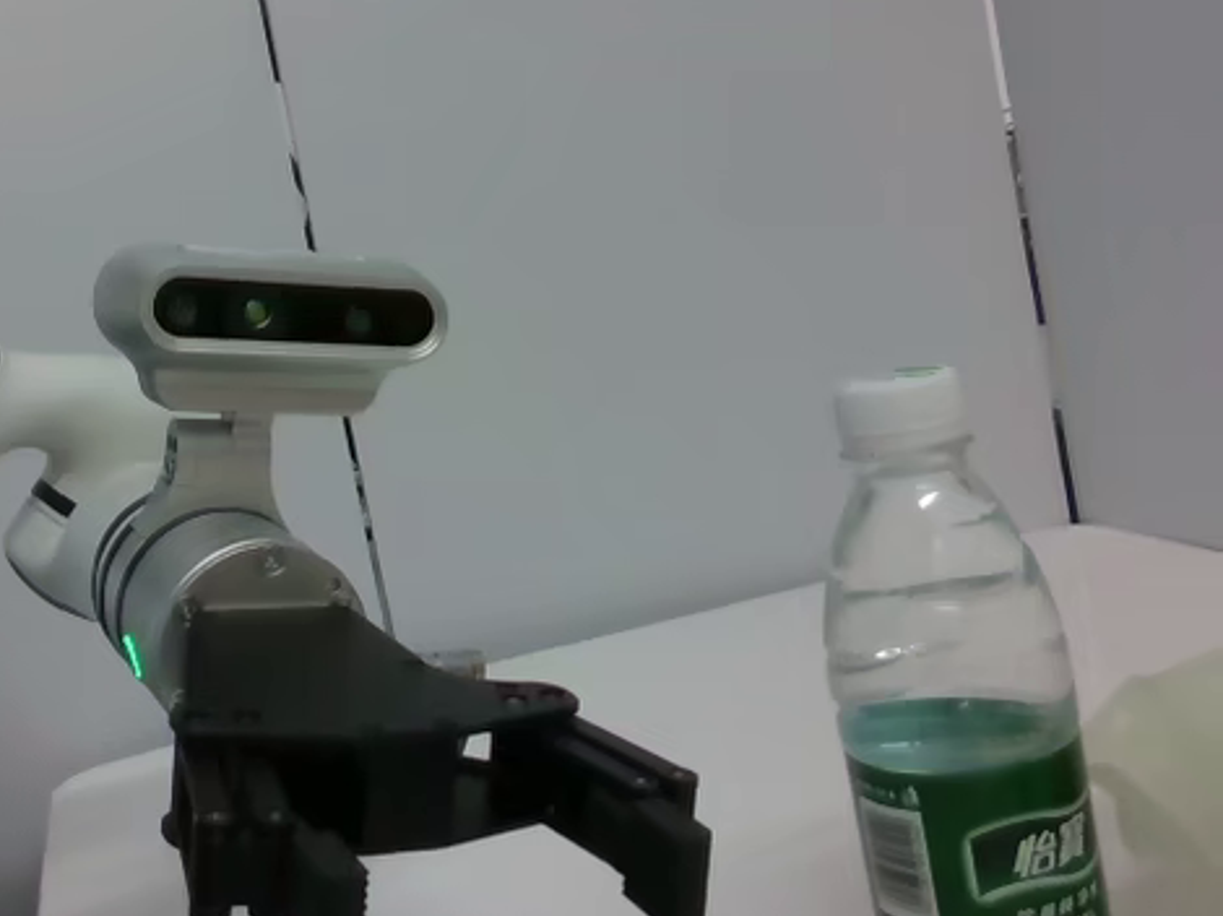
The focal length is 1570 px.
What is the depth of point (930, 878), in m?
0.398
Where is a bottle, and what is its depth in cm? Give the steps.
Position in the image: (945, 714)
Endpoints: (833, 695), (1069, 652)
Size in pixels = √((1069 - 833)² + (695 - 652)²) = 240 px
Real size ≈ 5.9 cm
Distance = focal length × real size / size in pixels = 1570 × 5.9 / 240 = 38.6 cm
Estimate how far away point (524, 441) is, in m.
0.889
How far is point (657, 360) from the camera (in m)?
0.896
